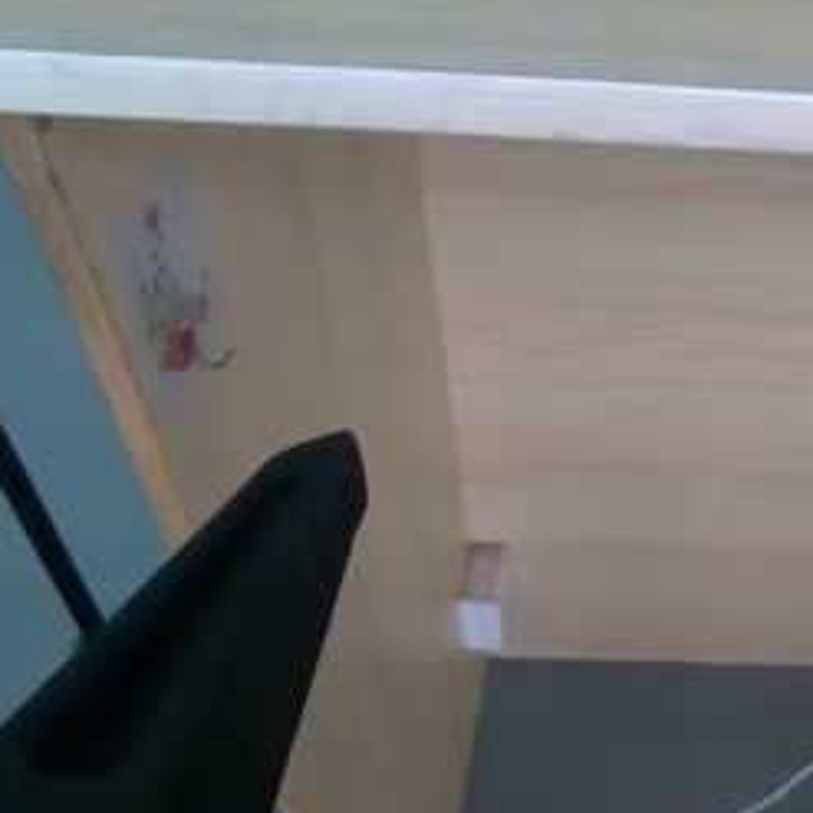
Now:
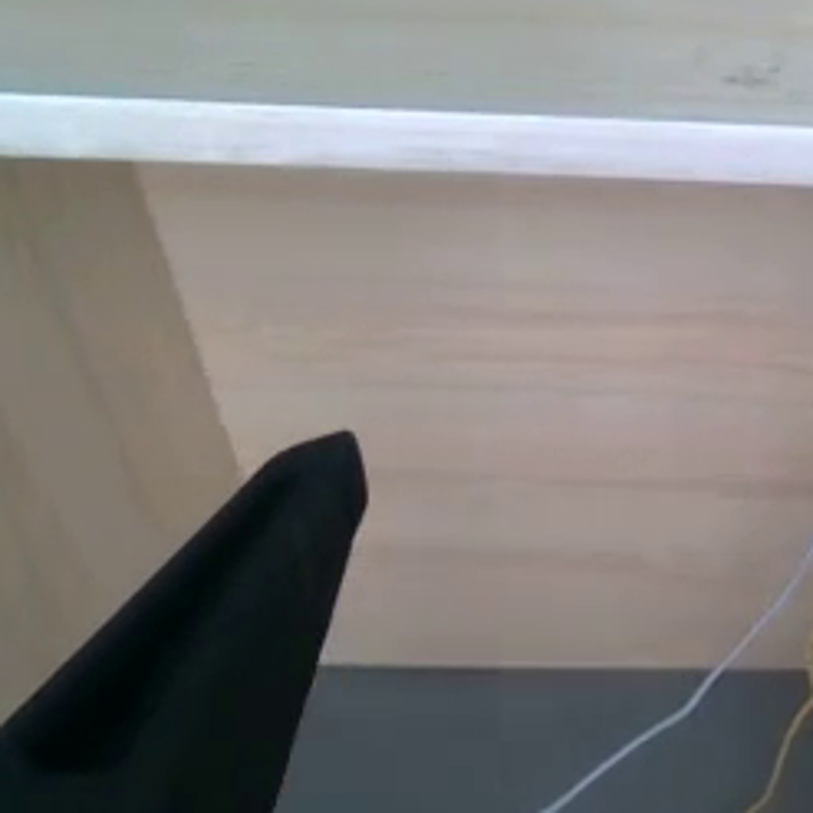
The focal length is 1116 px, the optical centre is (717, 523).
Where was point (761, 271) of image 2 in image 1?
out of view
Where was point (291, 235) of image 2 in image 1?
[561, 233]
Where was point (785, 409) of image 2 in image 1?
out of view
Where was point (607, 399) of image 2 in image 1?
out of view
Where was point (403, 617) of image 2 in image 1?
[591, 612]
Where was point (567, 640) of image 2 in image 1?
[748, 636]
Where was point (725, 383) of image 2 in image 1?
out of view
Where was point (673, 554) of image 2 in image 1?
out of view
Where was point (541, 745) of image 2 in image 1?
[727, 740]
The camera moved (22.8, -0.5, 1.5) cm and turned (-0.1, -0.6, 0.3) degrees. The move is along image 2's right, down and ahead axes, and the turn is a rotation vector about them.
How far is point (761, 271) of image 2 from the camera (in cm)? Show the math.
Same point in image 1: out of view, so can't triangulate
Depth: about 94.0 cm
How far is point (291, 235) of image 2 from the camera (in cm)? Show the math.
Same point in image 1: (561, 233)
Lens distortion: small
With the camera's turn undone = (561, 233) rotated by (0.1, 0.6, -0.3) degrees = (571, 232)
Disparity in x = 571 - 291 = 280 px
Pixels from centre = 571 - 717 = -146 px
Depth = (focal length * move right - pixels from centre * move ahead) / disparity = (1116 * 22.8 - (-146) * 1.5) / 280 = (25444.8 - (-219)) / 280 = 25663.8 / 280 = 91.7 cm
